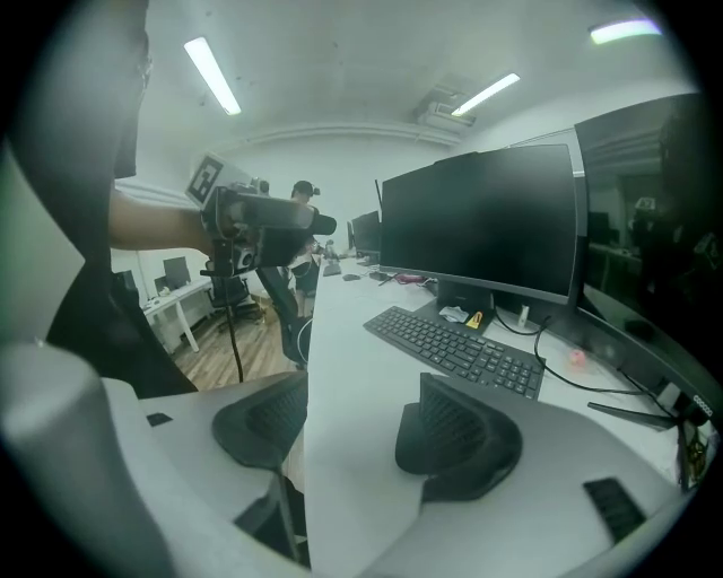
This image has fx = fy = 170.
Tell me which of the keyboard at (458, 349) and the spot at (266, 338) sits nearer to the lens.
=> The keyboard at (458, 349).
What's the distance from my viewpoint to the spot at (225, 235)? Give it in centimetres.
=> 16.2 cm.
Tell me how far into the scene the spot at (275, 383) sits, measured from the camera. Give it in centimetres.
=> 7.1 cm.
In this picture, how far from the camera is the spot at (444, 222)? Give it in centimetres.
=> 40.3 cm.
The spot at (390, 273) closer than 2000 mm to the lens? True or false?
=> True.
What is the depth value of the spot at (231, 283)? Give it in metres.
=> 2.069 m.
